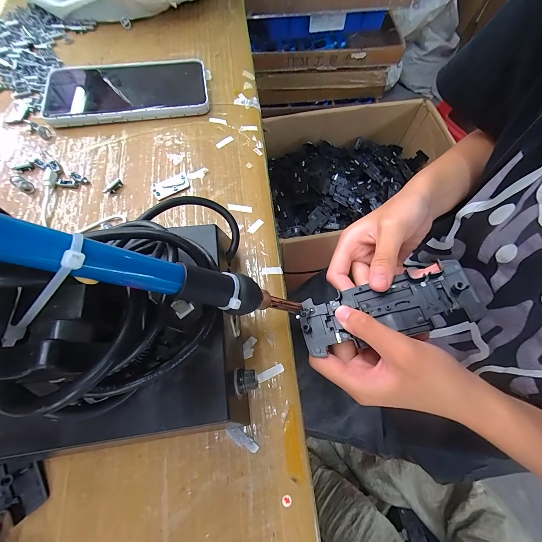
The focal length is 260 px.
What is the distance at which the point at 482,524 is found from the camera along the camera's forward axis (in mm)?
509

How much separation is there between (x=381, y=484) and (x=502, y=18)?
815 mm

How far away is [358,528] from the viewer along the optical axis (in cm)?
53.7

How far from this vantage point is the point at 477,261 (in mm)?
270

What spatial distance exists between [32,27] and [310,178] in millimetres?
626

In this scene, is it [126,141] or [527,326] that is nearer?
[527,326]

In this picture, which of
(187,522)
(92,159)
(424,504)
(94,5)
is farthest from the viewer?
(424,504)

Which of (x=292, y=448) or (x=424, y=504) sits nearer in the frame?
(x=292, y=448)

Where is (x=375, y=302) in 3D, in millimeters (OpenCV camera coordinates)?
(83, 25, 206)

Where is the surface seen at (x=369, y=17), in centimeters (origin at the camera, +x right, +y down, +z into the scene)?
(27.9, -71.4, 73.1)

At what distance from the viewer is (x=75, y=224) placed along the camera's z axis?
0.231m

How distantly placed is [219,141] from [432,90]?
1.759m

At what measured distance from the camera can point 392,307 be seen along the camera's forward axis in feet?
0.652

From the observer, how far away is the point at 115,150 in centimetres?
26.0

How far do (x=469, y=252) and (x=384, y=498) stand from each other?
0.632 m

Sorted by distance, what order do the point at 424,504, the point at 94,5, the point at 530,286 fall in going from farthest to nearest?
the point at 424,504, the point at 94,5, the point at 530,286

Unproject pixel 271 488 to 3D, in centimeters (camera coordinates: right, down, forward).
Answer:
(0.0, 14.2, 16.9)

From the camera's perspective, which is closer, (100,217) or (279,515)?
(279,515)

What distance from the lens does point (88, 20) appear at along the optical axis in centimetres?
32.5

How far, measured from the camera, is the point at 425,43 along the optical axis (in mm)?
1347

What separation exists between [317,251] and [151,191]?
52.6 cm

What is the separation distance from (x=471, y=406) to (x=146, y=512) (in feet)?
0.716

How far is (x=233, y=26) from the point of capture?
0.357 m
